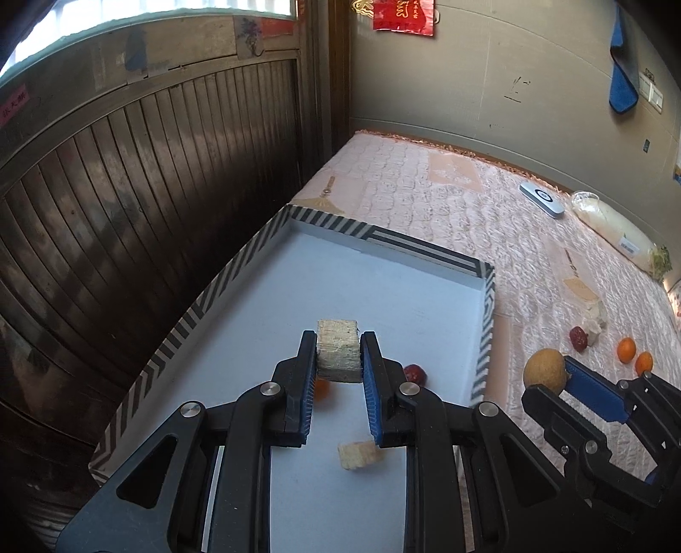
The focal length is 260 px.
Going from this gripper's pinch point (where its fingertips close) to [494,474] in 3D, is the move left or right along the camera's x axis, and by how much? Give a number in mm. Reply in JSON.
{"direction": "right", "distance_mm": 39}

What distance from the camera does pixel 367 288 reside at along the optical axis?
0.24 m

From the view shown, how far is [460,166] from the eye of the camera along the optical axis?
0.43 metres

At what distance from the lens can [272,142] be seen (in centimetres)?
45.4

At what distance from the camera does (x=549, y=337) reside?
19.9 cm

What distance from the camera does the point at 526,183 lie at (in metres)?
0.39

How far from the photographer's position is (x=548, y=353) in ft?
0.31

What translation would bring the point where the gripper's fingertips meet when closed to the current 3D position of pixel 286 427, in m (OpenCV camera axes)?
(-0.015, 0.009, -0.063)

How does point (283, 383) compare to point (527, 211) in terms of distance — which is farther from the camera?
point (527, 211)

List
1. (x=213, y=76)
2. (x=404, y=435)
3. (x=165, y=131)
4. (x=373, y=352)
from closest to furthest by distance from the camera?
(x=404, y=435) → (x=373, y=352) → (x=165, y=131) → (x=213, y=76)

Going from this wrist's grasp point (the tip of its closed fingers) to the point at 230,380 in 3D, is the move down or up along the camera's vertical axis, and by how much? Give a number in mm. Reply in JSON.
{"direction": "down", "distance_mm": 45}

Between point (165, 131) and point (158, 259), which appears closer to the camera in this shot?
point (165, 131)

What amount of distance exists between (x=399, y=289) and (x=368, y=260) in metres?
0.05

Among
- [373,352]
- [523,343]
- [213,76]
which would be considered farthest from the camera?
[213,76]

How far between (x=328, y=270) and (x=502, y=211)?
0.29 m

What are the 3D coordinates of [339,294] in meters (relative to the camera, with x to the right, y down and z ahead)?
(0.002, 0.015, 0.239)

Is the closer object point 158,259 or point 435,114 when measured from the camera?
point 158,259

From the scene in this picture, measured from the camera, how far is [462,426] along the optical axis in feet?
0.21

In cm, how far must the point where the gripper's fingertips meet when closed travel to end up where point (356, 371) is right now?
2.4

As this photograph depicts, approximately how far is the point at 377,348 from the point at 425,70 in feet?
2.44

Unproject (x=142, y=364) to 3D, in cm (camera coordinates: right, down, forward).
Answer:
(-25.6, 11.4, 26.2)

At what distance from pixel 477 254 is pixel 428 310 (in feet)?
0.37

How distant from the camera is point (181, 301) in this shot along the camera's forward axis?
1.081 feet

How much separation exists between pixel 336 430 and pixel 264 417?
11.6cm

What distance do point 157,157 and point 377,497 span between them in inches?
15.07

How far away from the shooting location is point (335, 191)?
0.36 m

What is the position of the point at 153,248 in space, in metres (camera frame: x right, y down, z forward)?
(-0.222, -0.036, 0.261)
